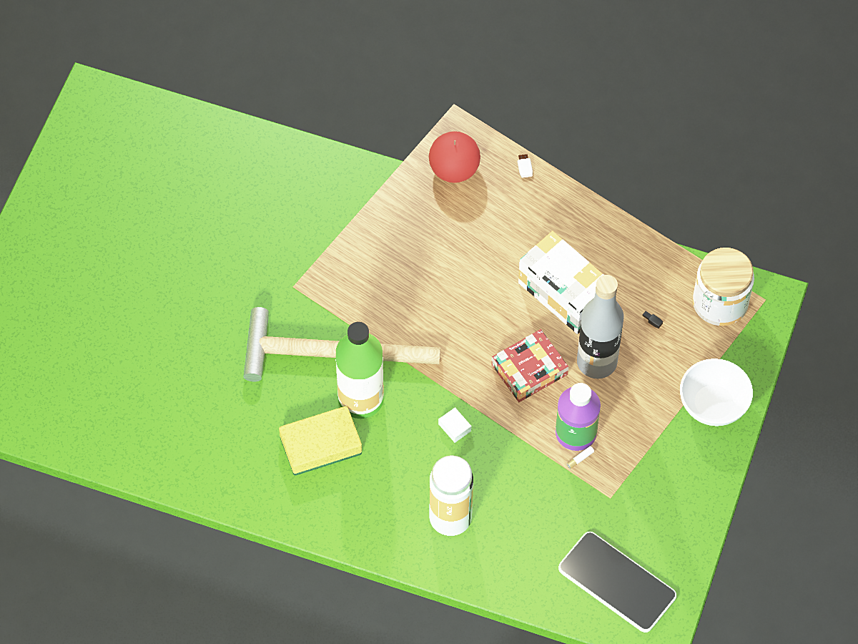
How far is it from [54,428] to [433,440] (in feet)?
1.805

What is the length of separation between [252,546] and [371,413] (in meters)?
0.694

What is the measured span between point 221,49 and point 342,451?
1362 mm

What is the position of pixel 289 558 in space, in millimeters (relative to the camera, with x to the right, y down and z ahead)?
(-234, 396, 4536)

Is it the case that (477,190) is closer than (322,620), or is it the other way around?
(477,190)

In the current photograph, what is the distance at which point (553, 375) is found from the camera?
3939mm

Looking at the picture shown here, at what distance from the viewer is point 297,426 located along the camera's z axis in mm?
3894

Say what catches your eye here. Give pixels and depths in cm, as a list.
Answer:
- jar [451, 495]: 372.8 cm

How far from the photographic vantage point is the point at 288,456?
3881mm

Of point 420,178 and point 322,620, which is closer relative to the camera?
point 420,178

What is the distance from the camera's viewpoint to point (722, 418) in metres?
3.933

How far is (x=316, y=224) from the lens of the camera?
409.2cm

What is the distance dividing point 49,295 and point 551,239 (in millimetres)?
752

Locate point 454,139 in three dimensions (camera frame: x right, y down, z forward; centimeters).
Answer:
(3.8, -27.5, 407.9)

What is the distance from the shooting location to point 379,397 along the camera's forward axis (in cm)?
390.9

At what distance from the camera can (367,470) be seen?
3.897m

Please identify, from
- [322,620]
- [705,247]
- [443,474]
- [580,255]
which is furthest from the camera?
[705,247]

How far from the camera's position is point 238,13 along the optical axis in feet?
16.601
